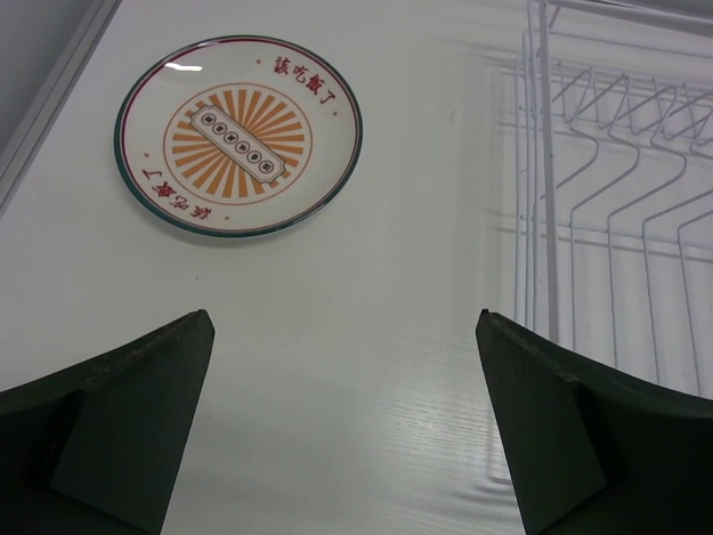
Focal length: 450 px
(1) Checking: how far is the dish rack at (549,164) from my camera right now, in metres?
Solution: 0.405
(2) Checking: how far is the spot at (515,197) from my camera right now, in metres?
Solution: 0.391
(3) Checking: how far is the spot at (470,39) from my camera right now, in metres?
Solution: 0.460
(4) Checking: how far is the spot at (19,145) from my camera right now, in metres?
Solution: 0.386
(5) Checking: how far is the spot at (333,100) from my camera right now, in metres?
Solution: 0.404
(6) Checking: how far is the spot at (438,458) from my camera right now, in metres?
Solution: 0.307
